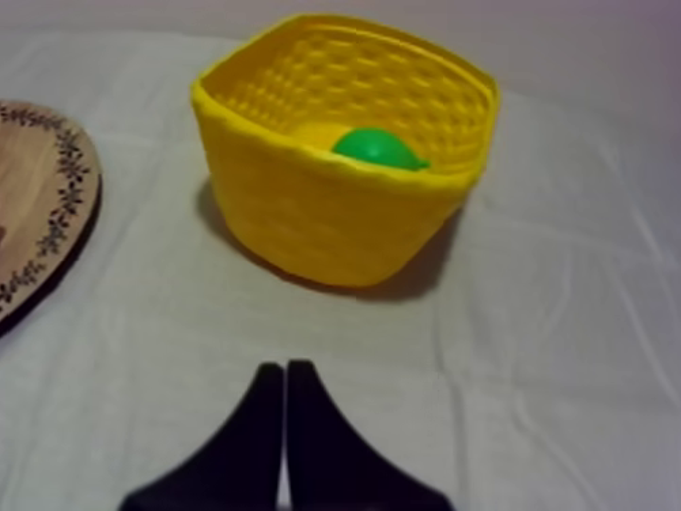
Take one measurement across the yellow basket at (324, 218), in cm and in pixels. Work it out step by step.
True size ≈ 16.2 cm
Edge pixels: (192, 101), (468, 193)
Size in the image = √((468 − 192)² + (193 − 101)²) = 291 px
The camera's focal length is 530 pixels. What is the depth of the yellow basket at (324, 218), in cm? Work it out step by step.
Depth = focal length × true size ÷ size in the image = 530 × 16.2 ÷ 291 = 29.5 cm
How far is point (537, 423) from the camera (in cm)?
29.6
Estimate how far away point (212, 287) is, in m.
0.334
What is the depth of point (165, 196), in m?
0.387
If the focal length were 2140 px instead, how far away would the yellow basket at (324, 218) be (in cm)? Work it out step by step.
Depth = focal length × true size ÷ size in the image = 2140 × 16.2 ÷ 291 = 119.1 cm
